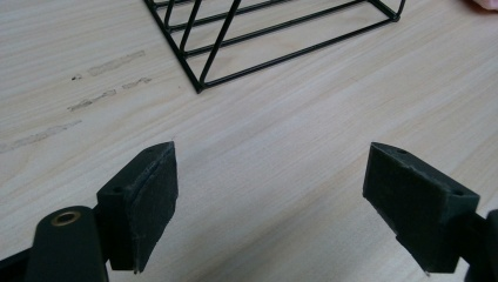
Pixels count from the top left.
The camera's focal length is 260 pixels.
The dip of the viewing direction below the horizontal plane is 60 degrees.
